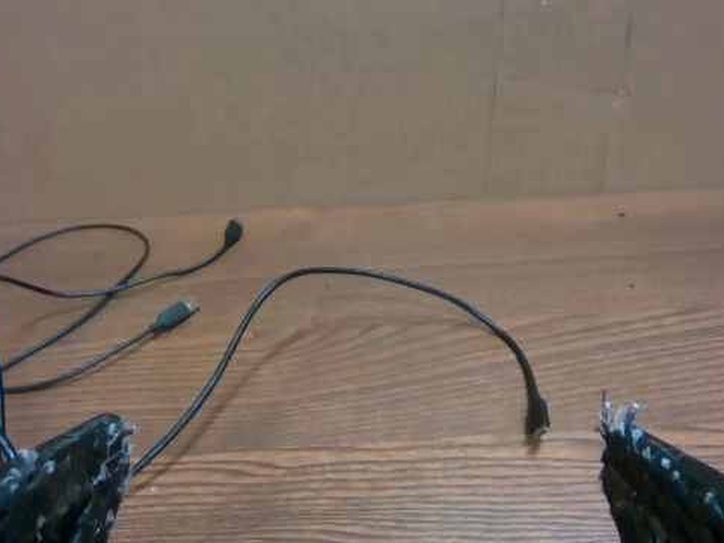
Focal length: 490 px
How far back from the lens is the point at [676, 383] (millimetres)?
From where the picture was taken, the point at [676, 383] is about 327 mm away.
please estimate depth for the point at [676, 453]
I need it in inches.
The camera sees the point at [676, 453] at a depth of 3.0 in.
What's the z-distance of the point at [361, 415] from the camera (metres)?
The point at [361, 415] lies at roughly 0.322 m from the camera.
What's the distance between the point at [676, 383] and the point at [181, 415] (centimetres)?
Measured in 3D, the distance from the point at [676, 383] to the point at [181, 415] is 33.7 cm.
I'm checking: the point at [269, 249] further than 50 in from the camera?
no
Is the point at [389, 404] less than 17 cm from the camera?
no
